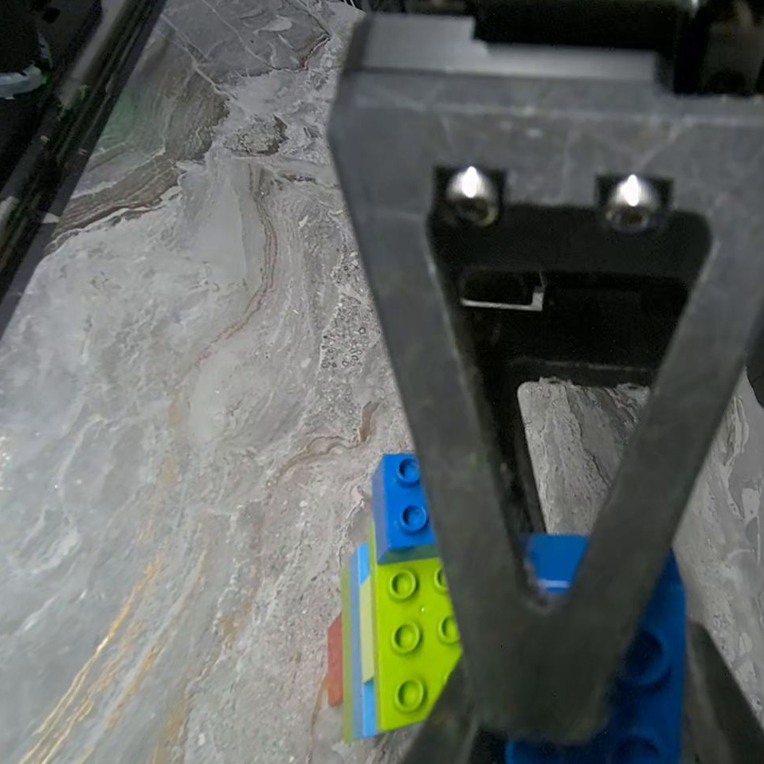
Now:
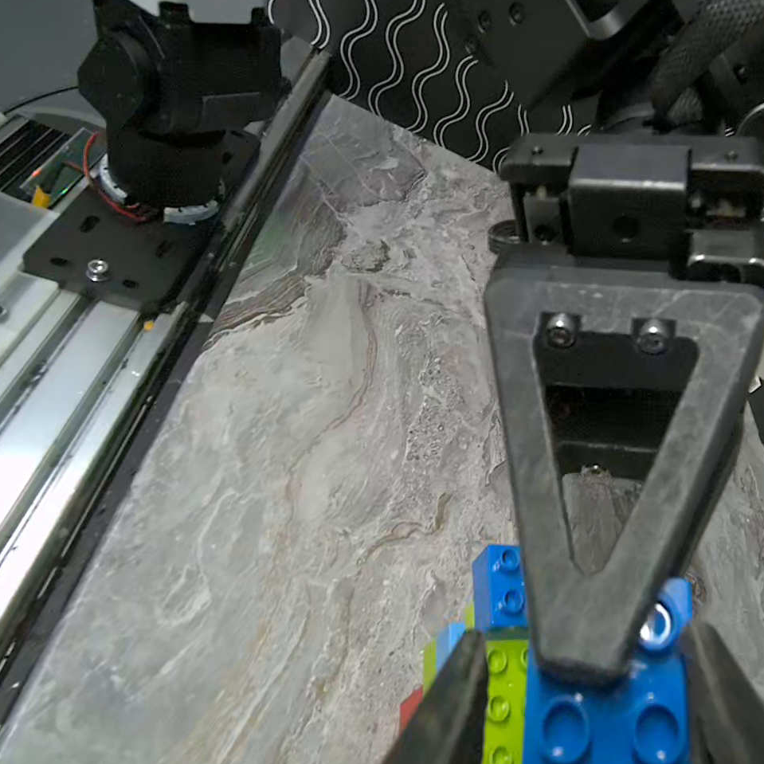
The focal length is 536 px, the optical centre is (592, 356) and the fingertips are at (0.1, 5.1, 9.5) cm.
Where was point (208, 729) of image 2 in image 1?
[90, 682]
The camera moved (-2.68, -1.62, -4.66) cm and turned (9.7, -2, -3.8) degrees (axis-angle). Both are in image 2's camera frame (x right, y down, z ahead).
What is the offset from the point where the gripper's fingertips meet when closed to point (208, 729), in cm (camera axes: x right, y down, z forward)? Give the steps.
Same point in image 1: (90, 682)
Lens distortion: small
Corrected for the turn = (90, 682) rotated by (-9.7, 2, 3.8) degrees = (41, 768)
Parallax in x = 41 - 208 = -167 px
Pixels from centre = 41 - 592 = -551 px
Depth = (focal length * move right - pixels from centre * move ahead) / parallax = (536 * (-2.68) - (-551) * (-4.66)) / (-167) = (-1436.48 - 2567.66) / (-167) = -4004.14 / (-167) = 24.0 cm
Right of the camera ≈ -17.2 cm
Down from the camera ≈ 15.6 cm
From the fingertips = (right, down, depth) - fingertips = (-17.2, 15.6, 24.0) - (0.1, 5.1, 9.5) = (-17.3, 10.5, 14.5) cm
Would the fingertips close on that exact spot? no
